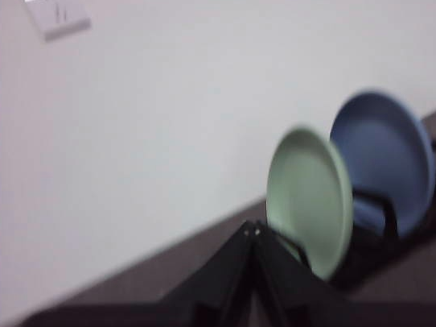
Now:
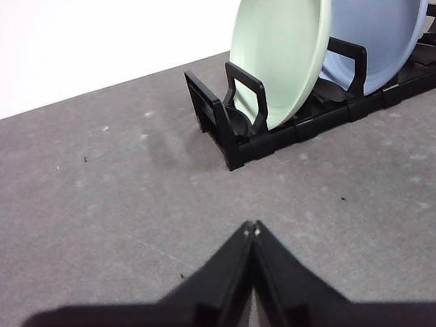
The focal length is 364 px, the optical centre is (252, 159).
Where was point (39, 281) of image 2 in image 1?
out of view
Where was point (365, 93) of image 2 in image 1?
[401, 235]
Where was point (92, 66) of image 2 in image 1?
[149, 239]
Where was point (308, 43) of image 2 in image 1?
[336, 205]
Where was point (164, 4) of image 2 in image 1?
[205, 175]
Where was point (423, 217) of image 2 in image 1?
out of view
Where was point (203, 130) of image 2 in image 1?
hidden
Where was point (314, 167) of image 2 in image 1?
hidden
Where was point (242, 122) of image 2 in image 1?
hidden
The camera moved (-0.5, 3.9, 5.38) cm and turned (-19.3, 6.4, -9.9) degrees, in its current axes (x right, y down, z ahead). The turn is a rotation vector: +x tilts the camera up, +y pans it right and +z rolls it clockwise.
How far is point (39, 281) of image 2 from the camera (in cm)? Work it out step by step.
Same point in image 1: out of view, so can't triangulate
Depth by eye ≈ 29.6 cm
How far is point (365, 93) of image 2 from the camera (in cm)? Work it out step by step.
Same point in image 1: (401, 235)
Lens distortion: small
Corrected for the turn = (401, 235) rotated by (19.3, -6.4, 9.9) degrees = (349, 131)
Shift in y = 131 - 93 = 38 px
Pixels from centre = 131 - 159 = -28 px
Depth = (focal length × move down - pixels from centre × move ahead) / shift = (364 × 3.9 - (-28) × 5.38) / 38 = (1419.6 - (-150.64)) / 38 = 1570.24 / 38 = 41.3 cm
